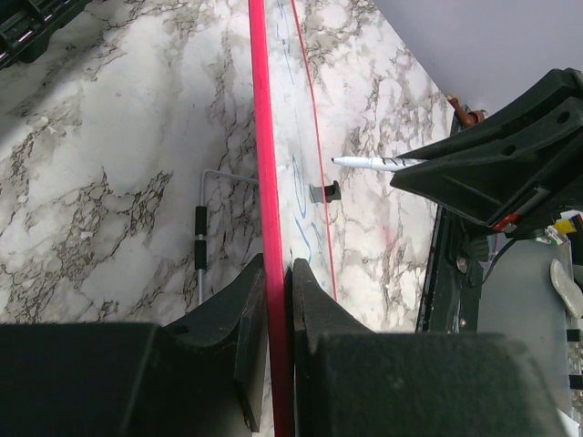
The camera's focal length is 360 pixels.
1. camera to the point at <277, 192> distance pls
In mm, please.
129 mm
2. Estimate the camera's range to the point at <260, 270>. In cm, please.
12.4 cm
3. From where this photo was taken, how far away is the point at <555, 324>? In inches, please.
32.0 in
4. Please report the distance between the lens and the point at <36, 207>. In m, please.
0.255 m
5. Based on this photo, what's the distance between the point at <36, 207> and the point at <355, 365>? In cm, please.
29.5 cm
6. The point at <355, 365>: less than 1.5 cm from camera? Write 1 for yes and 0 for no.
0
